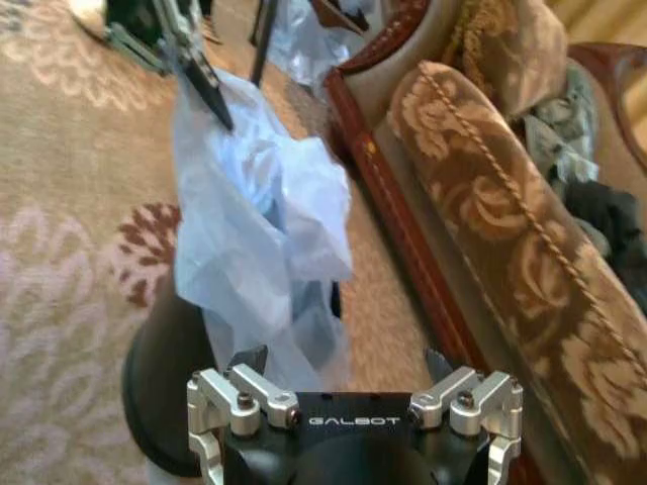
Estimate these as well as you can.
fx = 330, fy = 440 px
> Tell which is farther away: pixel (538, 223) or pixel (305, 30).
pixel (305, 30)
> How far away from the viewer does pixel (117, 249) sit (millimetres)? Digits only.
567
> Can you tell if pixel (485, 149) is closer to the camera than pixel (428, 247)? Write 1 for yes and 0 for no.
1
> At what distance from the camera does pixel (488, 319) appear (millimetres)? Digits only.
836
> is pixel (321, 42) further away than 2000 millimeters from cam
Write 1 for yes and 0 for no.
0
